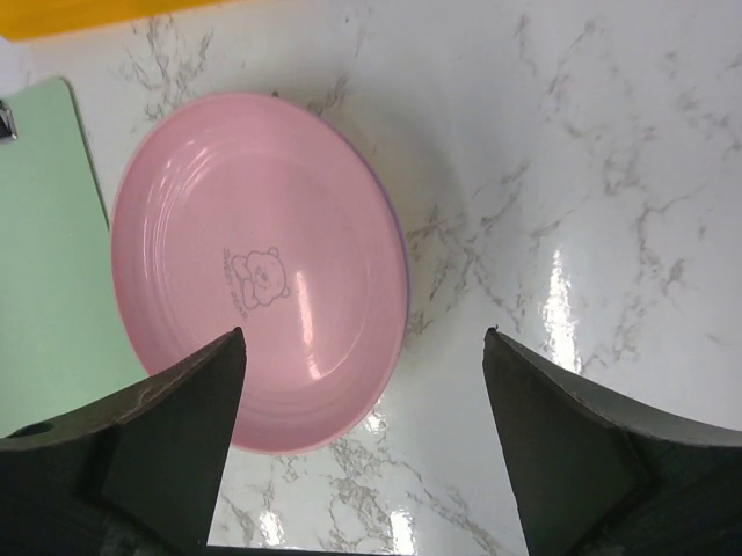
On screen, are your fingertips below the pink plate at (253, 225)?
Yes.
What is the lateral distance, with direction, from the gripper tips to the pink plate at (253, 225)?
Around 68 millimetres left.
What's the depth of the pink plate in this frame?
Approximately 276 millimetres.
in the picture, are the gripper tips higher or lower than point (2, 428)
The gripper tips are higher in the picture.
